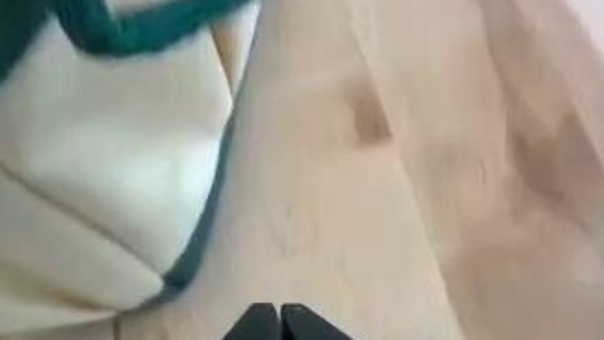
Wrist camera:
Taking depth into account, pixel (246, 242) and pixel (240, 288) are 1.3 cm apart.
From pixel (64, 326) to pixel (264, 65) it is 9.5 cm.
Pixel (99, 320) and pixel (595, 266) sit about 12.4 cm from each other.
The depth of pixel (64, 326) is 15.9 cm.
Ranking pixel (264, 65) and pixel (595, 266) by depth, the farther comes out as pixel (264, 65).
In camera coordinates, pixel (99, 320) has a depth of 15.8 cm.
